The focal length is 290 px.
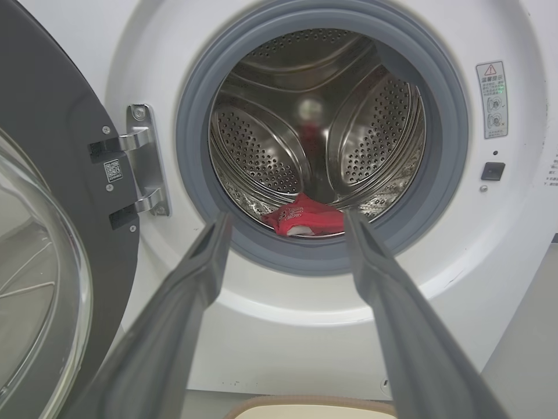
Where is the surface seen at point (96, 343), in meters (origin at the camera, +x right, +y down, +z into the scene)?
(-0.195, 0.143, 0.314)

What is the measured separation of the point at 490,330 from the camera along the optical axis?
0.419 metres

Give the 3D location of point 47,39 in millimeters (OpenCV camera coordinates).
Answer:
(-183, -134, 223)

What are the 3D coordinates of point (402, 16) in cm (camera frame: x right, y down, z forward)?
(11.8, -18.6, 26.1)

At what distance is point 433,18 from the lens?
25.8 cm

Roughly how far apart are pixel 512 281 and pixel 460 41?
1.046 feet

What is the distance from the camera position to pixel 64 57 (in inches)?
9.29

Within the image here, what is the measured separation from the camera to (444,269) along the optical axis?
1.274ft

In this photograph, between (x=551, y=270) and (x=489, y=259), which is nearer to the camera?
(x=489, y=259)

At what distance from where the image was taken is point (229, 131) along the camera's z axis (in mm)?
720

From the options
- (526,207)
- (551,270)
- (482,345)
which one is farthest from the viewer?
(551,270)

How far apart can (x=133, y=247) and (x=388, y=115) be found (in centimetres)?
59.2

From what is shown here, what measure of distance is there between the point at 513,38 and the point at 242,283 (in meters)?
0.438

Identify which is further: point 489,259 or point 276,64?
point 276,64

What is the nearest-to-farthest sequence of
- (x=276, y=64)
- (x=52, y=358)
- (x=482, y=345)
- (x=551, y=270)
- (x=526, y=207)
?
1. (x=52, y=358)
2. (x=526, y=207)
3. (x=482, y=345)
4. (x=276, y=64)
5. (x=551, y=270)

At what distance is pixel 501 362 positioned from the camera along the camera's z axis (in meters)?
0.609

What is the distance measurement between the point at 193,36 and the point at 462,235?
0.400 meters

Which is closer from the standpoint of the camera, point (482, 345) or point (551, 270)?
point (482, 345)

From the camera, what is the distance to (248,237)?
0.402m

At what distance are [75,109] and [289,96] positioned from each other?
48.0cm

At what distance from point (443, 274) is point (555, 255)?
0.912 m

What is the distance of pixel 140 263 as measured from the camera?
410mm

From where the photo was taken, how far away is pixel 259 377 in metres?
0.521
